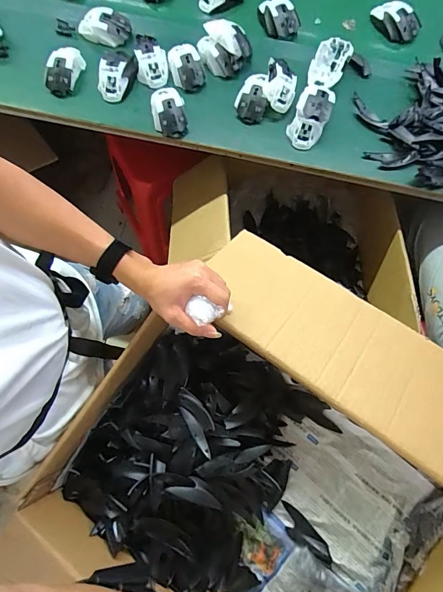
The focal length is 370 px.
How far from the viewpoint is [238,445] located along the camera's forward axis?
537mm

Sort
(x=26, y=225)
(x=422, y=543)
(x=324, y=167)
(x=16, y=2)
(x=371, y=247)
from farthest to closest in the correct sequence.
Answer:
(x=371, y=247) > (x=16, y=2) > (x=324, y=167) > (x=422, y=543) > (x=26, y=225)

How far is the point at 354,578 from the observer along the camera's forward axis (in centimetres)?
52.9

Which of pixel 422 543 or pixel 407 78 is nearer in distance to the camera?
pixel 422 543

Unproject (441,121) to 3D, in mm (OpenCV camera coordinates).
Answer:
(438, -348, 737)

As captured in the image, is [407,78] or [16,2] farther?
[16,2]

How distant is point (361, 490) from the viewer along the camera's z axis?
0.549 metres

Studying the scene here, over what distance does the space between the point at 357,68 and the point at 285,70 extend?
17.5cm

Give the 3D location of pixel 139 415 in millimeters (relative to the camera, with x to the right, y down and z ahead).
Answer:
(-121, 176, 544)

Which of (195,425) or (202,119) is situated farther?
(202,119)

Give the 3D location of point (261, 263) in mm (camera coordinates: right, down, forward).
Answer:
(64, -53, 597)

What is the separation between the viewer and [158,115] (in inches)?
29.10

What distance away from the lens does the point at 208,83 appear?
77.9 centimetres

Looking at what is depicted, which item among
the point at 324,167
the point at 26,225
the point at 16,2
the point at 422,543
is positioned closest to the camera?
the point at 26,225

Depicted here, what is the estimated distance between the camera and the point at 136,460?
1.778ft

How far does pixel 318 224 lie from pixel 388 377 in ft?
2.061

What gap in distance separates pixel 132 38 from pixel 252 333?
28.43 inches

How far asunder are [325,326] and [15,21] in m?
1.001

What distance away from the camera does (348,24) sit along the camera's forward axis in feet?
2.797

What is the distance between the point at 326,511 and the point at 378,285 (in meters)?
0.485

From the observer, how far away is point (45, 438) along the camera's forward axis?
47.1 centimetres

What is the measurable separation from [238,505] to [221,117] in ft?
2.347

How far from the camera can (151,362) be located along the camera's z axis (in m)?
0.577
